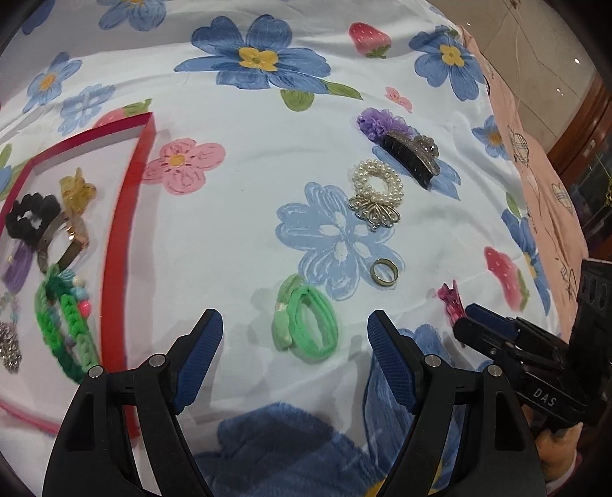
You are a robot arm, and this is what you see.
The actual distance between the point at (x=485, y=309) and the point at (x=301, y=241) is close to 17 cm.
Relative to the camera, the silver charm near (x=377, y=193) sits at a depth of 22 cm.
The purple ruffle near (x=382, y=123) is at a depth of 28 cm.
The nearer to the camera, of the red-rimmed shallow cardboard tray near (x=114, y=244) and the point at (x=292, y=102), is the red-rimmed shallow cardboard tray near (x=114, y=244).
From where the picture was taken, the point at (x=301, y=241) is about 18 cm away.
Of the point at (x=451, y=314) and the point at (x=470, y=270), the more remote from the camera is the point at (x=470, y=270).
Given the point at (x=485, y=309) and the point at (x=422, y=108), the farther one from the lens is the point at (x=422, y=108).
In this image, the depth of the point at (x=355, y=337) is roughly 14 cm.
